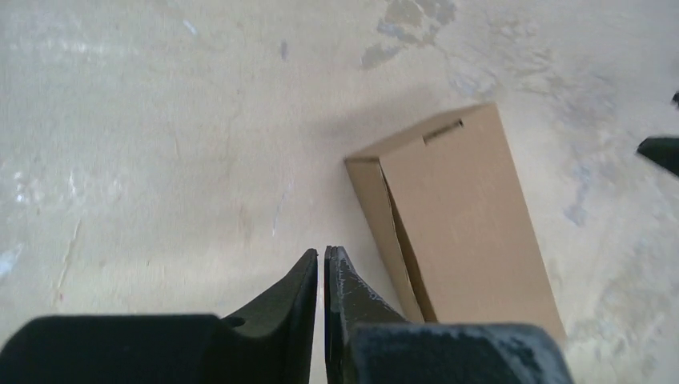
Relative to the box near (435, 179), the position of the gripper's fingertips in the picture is lower.
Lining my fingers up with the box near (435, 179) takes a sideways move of 2.4 inches to the right.
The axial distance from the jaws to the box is 2.3 inches.
